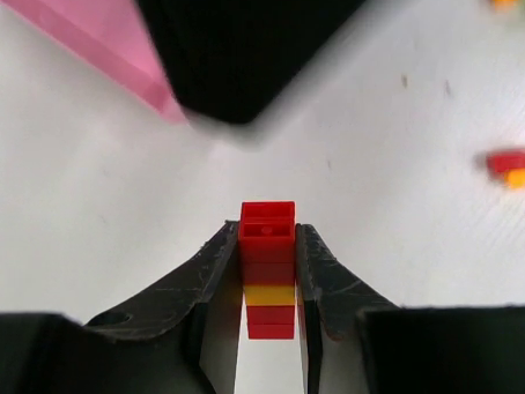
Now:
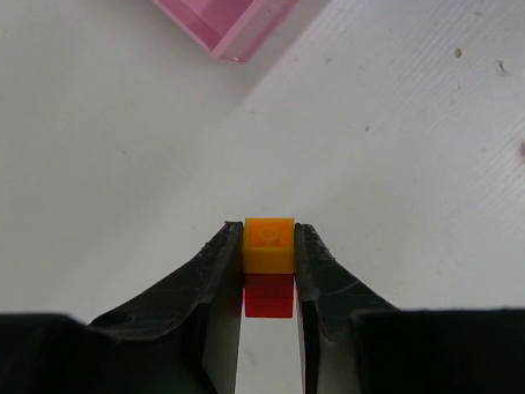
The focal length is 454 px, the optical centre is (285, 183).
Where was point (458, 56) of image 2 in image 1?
[404, 83]
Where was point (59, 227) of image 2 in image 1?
[45, 297]
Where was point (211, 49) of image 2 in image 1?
[160, 110]
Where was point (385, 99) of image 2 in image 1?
[342, 133]
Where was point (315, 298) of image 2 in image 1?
on the gripper
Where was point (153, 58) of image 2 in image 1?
[117, 123]
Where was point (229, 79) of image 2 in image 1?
[191, 133]
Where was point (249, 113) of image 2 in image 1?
[214, 164]
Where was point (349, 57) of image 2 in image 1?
[302, 98]
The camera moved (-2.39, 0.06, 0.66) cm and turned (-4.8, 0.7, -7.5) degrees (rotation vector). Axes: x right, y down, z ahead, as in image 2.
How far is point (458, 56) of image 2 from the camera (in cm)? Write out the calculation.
In image 1: (404, 83)
Lens distortion: small
Without the rotation = (404, 83) rotated by (4.8, -0.7, 7.5) degrees = (415, 59)
Shift in x = 415 − 458 = -43 px
Pixels from centre = 415 − 285 = 130 px
Depth = (focal length × move right − pixels from centre × move ahead) / shift = (454 × (-2.39) − 130 × 0.66) / (-43) = (-1085.06 − 85.8) / (-43) = -1170.86 / (-43) = 27.2 cm
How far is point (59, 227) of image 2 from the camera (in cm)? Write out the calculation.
In image 1: (45, 297)
Lens distortion: small
Without the rotation = (45, 297) rotated by (4.8, -0.7, 7.5) degrees = (31, 226)
Shift in x = 31 − 59 = -28 px
Pixels from centre = 31 − 285 = -254 px
Depth = (focal length × move right − pixels from centre × move ahead) / shift = (454 × (-2.39) − (-254) × 0.66) / (-28) = (-1085.06 − (-167.64)) / (-28) = -917.42 / (-28) = 32.8 cm
